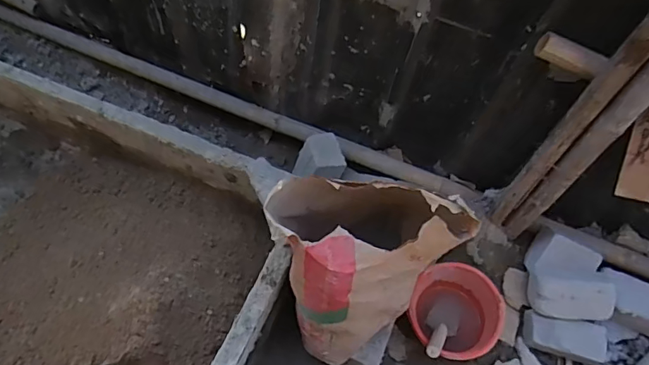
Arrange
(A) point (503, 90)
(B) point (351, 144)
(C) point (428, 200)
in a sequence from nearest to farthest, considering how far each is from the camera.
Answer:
(C) point (428, 200) < (A) point (503, 90) < (B) point (351, 144)

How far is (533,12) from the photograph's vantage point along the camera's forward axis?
105.6 centimetres

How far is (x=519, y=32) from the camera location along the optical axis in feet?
3.661

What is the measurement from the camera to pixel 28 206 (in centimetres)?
144.3

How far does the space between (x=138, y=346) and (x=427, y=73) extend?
1.004 meters

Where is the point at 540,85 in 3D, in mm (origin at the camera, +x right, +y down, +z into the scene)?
(528, -238, 1197)

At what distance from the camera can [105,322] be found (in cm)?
112.3

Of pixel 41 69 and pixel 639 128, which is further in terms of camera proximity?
pixel 41 69

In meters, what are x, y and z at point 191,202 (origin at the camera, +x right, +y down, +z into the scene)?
(-0.393, 0.059, 1.415)

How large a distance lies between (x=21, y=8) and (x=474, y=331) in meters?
1.815

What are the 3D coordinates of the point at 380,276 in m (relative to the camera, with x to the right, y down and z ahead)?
(0.105, 0.179, 0.925)

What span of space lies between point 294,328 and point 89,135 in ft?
2.871

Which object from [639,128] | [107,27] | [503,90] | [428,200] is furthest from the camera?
[107,27]

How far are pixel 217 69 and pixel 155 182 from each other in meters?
0.413

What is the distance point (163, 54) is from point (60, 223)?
64.8cm

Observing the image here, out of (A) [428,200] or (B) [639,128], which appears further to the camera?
(B) [639,128]

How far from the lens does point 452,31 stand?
1.216m

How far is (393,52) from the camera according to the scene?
1.338m

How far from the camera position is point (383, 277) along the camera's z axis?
36.81 inches

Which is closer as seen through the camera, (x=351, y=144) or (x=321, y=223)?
(x=321, y=223)

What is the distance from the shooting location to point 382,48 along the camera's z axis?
4.404 feet

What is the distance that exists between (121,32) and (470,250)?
1358mm

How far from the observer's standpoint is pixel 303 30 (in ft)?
4.434
